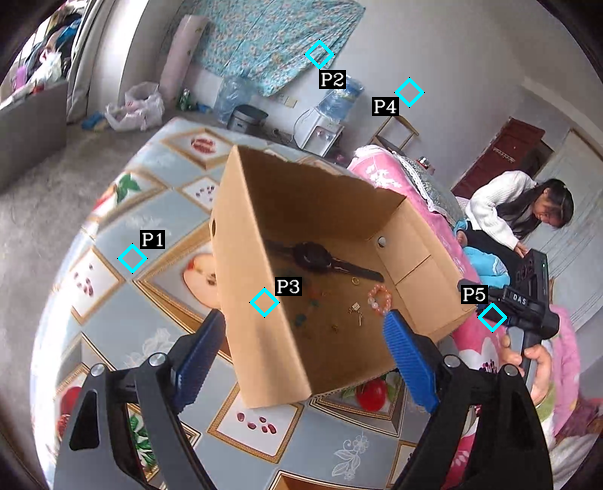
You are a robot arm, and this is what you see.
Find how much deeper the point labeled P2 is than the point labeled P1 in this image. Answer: 109.3 cm
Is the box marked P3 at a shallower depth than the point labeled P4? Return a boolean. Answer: true
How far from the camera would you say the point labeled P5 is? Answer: 26.4 cm
